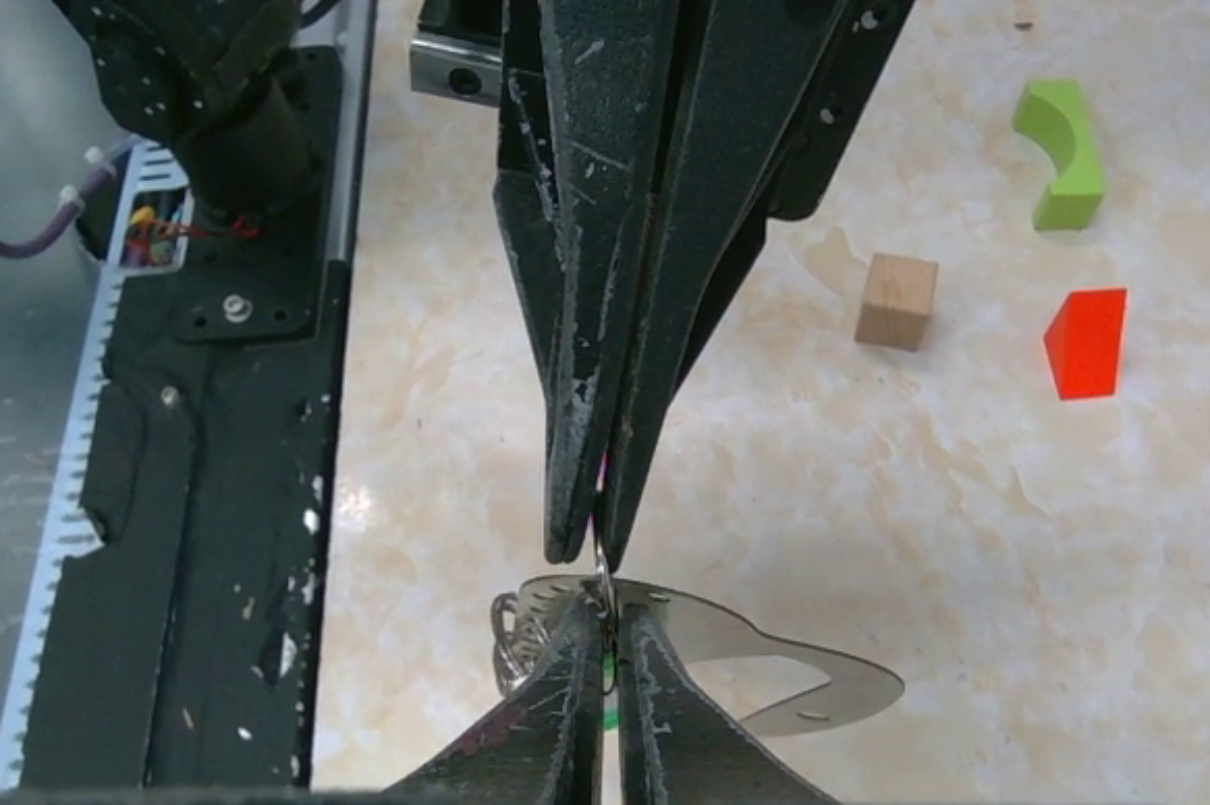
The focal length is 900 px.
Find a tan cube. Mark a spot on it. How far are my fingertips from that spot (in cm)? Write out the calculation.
Where the fingertips would meet: at (615, 628), depth ≈ 14.9 cm
Tan cube: at (899, 301), depth ≈ 39.8 cm
Ahead = object depth − fingertip depth = 39.8 − 14.9 = 24.9 cm
Right of the fingertips ≈ 11.9 cm
Down from the fingertips ≈ -11.0 cm
Straight-line distance = √(ahead² + right² + down²) = √(24.9² + 11.9² + (-11.0)²) = 29.7 cm
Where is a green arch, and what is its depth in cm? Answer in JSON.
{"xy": [1061, 152], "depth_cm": 45.0}
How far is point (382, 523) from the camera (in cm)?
40.4
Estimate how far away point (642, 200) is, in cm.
11.4
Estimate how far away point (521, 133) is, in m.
0.158
